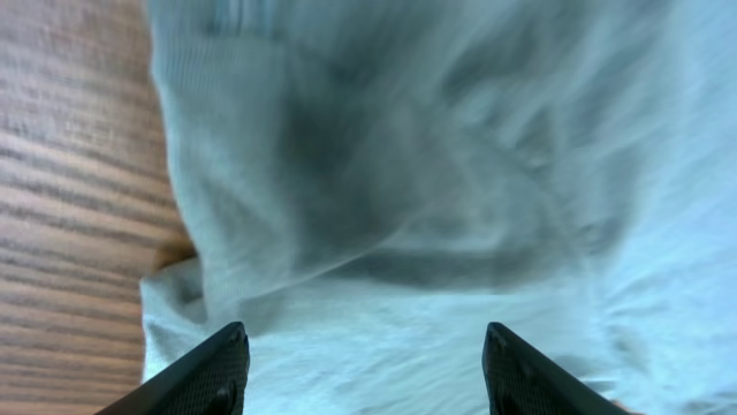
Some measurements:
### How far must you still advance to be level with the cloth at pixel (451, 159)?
approximately 13 mm

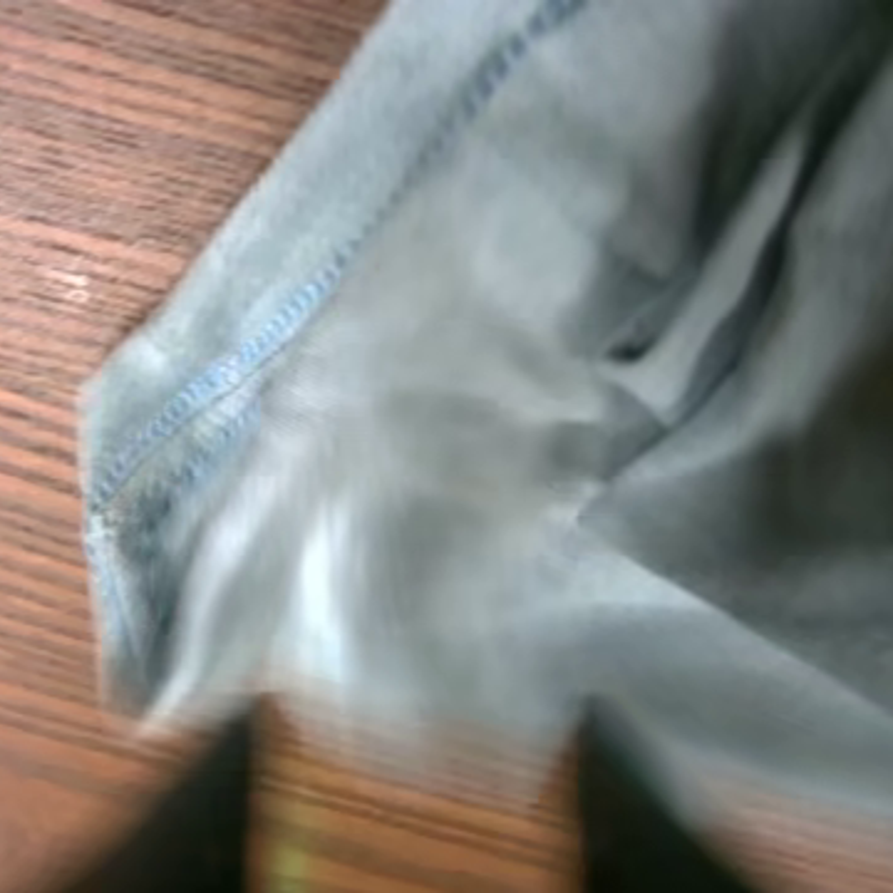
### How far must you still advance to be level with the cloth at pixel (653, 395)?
approximately 25 mm

